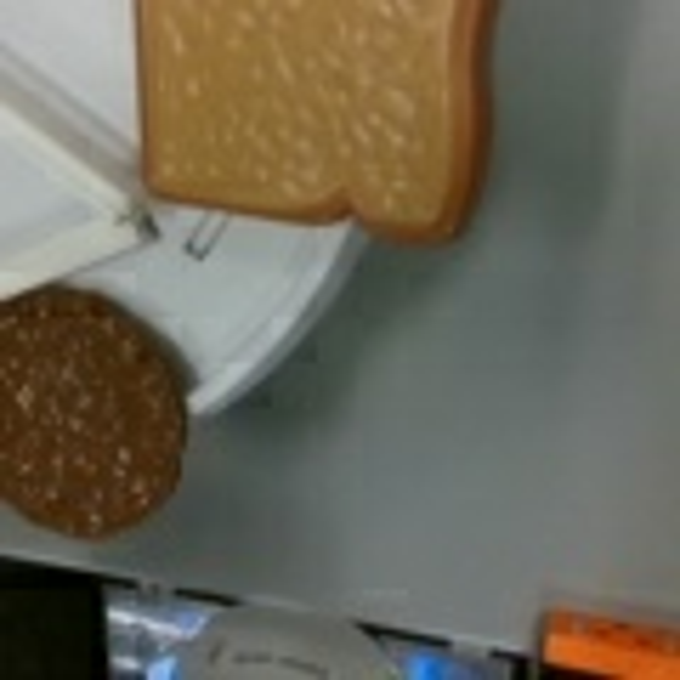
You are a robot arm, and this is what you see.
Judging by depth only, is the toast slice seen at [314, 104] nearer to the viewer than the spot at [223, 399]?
Yes

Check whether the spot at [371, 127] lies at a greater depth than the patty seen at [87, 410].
No

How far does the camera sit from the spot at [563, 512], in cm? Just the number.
33.0

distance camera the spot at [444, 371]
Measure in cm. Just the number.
32.1

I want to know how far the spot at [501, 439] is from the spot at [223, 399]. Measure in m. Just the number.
0.128

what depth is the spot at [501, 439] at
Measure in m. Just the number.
0.325

